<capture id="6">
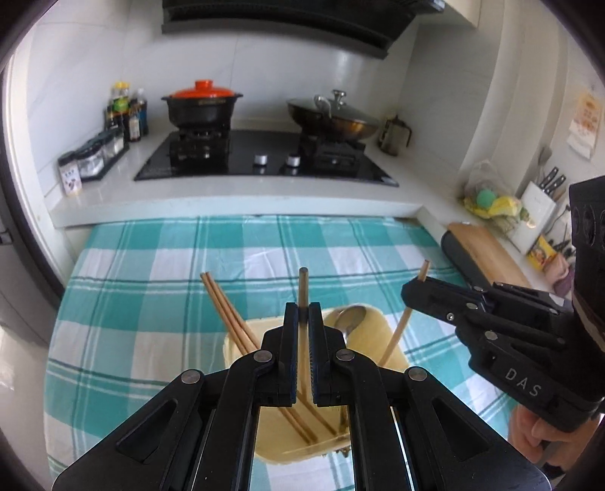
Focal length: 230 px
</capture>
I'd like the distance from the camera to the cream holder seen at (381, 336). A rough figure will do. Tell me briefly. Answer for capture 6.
About 21 centimetres from the camera.
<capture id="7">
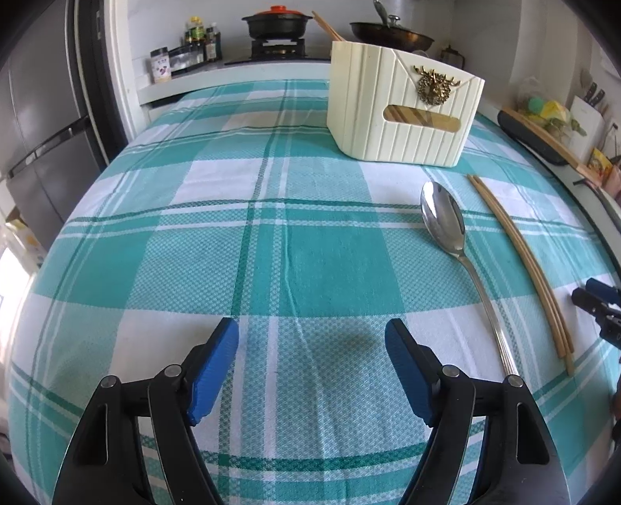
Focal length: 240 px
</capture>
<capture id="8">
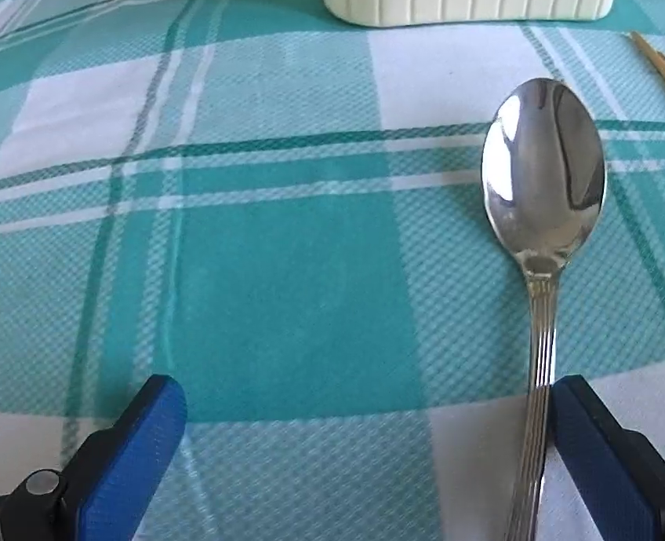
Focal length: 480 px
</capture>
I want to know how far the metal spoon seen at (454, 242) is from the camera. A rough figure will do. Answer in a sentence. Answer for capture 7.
It's about 16 centimetres away.
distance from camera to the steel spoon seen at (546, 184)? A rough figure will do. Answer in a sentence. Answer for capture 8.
That's 13 centimetres.
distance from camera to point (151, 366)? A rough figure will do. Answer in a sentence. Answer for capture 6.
It's roughly 23 centimetres from the lens.
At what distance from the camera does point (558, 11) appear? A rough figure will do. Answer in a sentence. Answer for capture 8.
That's 20 centimetres.
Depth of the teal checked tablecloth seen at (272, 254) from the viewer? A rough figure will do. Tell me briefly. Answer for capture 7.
Maybe 15 centimetres.
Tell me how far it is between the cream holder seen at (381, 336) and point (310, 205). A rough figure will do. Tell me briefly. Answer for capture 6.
Estimated: 36 centimetres.
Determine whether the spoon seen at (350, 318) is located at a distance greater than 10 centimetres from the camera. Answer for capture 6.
Yep
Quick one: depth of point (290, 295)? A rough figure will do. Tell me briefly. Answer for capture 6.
37 centimetres or so.
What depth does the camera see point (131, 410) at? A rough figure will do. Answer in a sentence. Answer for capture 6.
The camera is 18 centimetres from point (131, 410).
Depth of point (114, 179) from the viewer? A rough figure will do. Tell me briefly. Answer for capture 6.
43 centimetres from the camera.
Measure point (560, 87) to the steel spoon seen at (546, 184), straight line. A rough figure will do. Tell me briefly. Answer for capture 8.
Looks like 4 centimetres.
